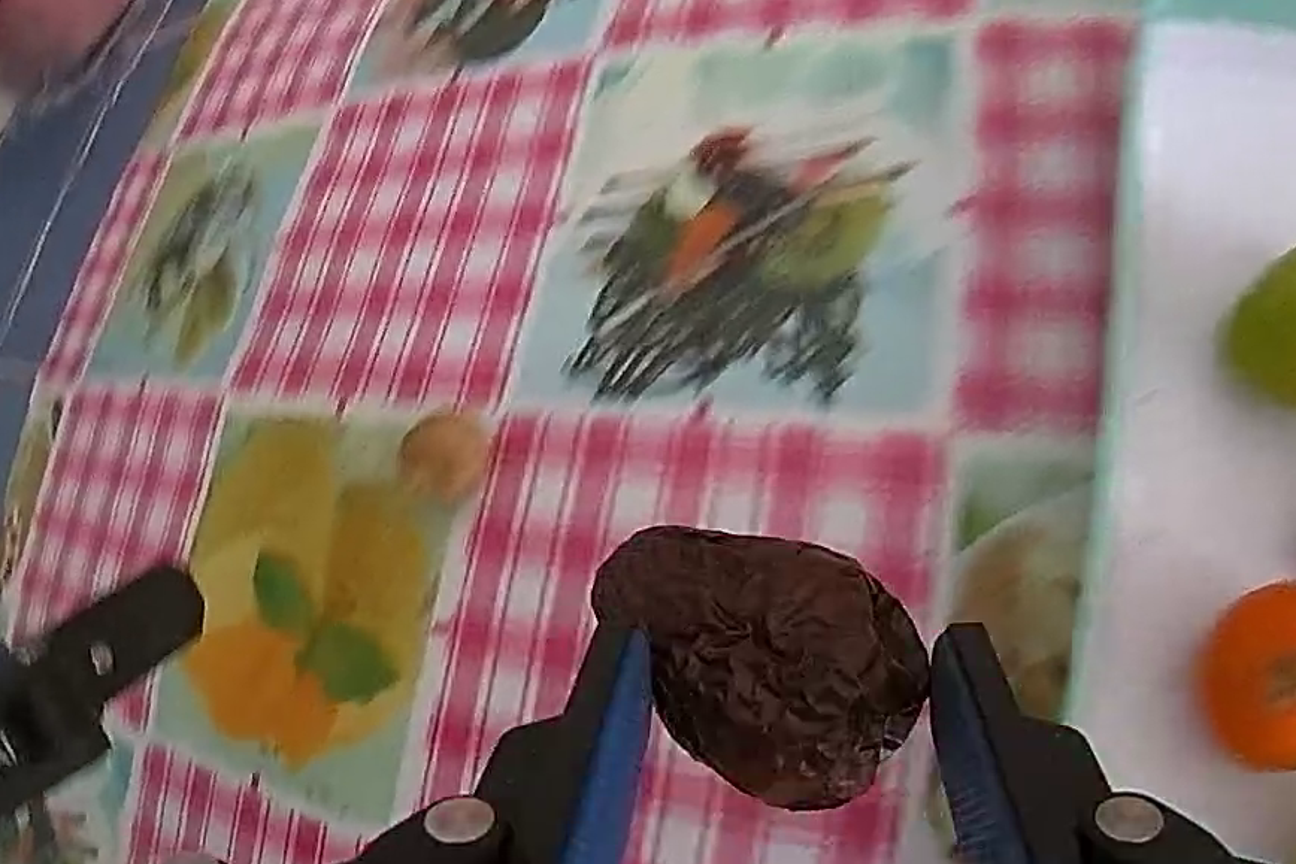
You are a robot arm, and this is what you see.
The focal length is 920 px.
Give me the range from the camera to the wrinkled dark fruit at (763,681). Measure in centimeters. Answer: 11 centimeters.
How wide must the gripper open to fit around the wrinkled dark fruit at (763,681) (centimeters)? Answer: 4 centimeters.
